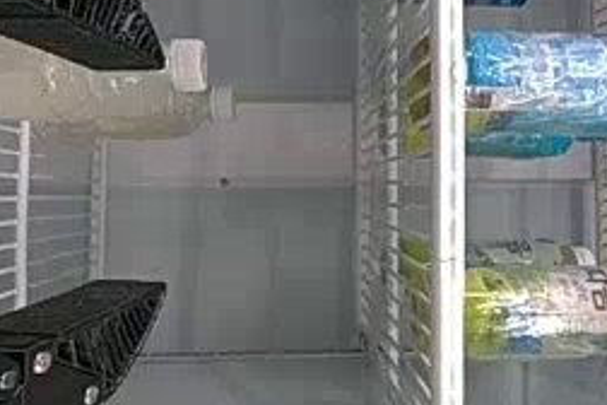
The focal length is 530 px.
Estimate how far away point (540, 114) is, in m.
0.31
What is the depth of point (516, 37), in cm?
31.1
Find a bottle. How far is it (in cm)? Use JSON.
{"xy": [567, 312], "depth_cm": 30.7}
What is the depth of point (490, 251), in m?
0.42
